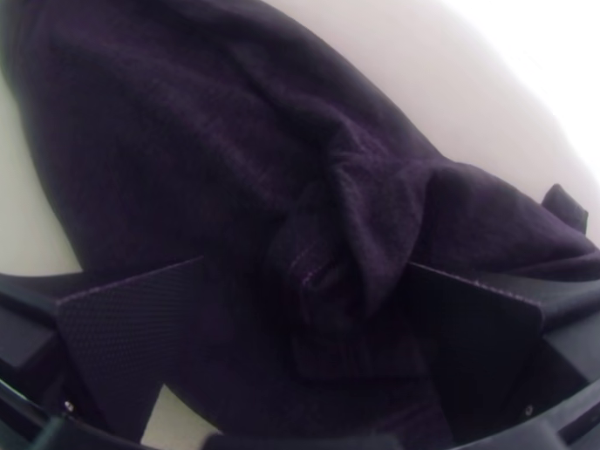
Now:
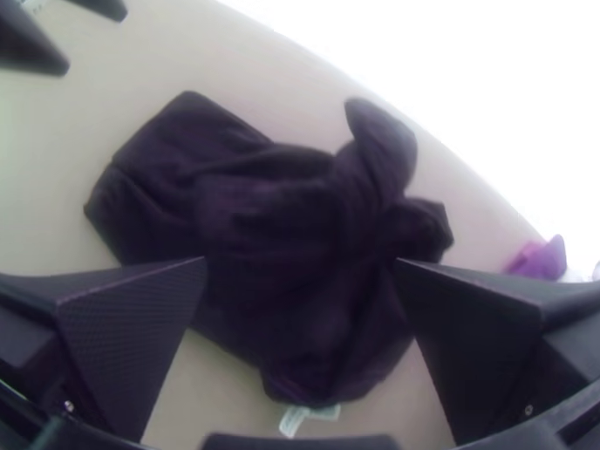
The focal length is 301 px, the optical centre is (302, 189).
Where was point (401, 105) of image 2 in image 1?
[544, 85]
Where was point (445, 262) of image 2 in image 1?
hidden
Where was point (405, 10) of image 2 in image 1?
out of view
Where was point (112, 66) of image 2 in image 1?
out of view
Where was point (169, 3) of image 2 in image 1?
out of view
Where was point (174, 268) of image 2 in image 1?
on the gripper
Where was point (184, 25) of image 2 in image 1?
out of view
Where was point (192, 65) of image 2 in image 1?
out of view
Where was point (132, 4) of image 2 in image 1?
out of view
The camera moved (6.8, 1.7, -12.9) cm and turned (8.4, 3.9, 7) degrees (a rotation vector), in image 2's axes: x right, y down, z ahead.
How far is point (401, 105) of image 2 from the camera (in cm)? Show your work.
Match in image 1: (544, 85)
Lens distortion: too large to triangulate
Estimated depth ≈ 34.6 cm
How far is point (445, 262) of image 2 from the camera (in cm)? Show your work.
Match in image 1: hidden, so can't triangulate
Estimated depth ≈ 27.4 cm
